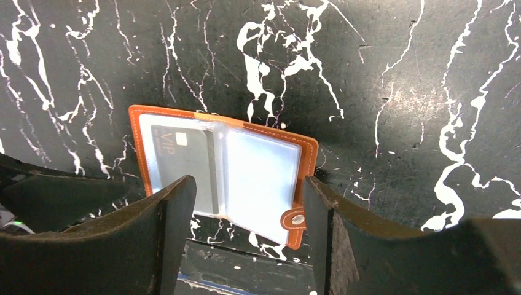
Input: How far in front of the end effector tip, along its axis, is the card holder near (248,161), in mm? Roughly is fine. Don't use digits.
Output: Forty millimetres.
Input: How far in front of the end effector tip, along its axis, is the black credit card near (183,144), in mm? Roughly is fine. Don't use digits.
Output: Sixty-one millimetres.
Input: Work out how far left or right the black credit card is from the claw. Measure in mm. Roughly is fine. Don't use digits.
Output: Left: fifty-five millimetres.
